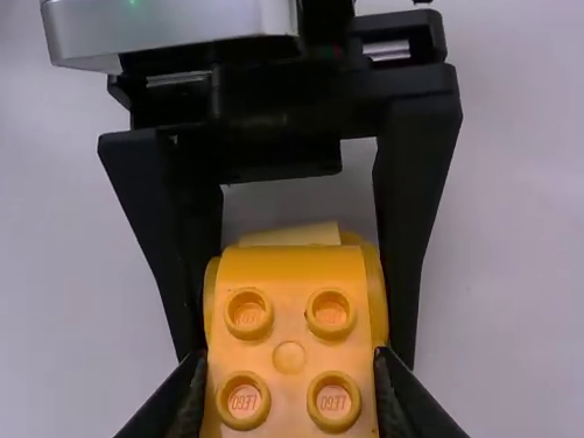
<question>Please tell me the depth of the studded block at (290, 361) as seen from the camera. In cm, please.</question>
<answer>8.8 cm.</answer>
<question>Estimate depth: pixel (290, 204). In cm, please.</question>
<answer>19.8 cm.</answer>
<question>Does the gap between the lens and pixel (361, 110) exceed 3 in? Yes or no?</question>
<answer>Yes.</answer>
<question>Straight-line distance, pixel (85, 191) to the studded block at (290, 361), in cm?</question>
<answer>16.3 cm.</answer>
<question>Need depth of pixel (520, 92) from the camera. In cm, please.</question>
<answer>23.3 cm.</answer>
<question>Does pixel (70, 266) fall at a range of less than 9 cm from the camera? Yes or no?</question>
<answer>No.</answer>
